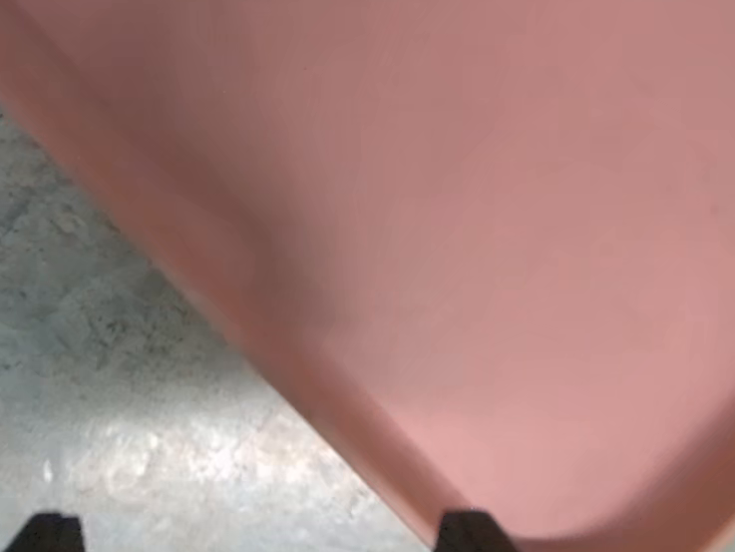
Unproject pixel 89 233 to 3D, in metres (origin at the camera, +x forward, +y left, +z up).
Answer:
(0.111, 0.049, 0.007)

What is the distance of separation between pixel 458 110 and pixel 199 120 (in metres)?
0.046

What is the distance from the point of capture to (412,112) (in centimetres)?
11.9

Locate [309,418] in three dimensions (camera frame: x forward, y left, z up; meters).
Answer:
(0.125, 0.011, -0.023)

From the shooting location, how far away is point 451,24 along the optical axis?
117 mm

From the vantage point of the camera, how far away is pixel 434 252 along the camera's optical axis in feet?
0.419

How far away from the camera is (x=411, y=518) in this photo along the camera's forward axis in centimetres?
13.8

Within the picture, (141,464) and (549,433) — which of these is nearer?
(141,464)

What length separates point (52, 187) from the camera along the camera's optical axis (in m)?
0.107

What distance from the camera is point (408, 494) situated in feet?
0.454

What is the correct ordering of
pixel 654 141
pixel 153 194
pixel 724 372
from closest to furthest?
1. pixel 153 194
2. pixel 654 141
3. pixel 724 372

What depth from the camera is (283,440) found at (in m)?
0.134

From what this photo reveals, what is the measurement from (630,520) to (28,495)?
0.120 meters

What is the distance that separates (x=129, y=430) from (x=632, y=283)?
10.0 cm

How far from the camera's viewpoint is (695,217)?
14.2 cm

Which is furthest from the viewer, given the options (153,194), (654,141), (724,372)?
(724,372)

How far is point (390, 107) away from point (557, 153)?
0.033 metres

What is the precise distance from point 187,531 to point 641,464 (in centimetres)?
9.3

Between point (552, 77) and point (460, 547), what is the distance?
0.076 metres

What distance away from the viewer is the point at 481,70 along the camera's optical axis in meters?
0.121

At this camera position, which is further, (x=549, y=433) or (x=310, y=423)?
(x=549, y=433)

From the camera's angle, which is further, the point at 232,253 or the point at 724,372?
the point at 724,372

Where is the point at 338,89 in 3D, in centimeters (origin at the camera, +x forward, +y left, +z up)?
(11.5, 0.6, 3.1)
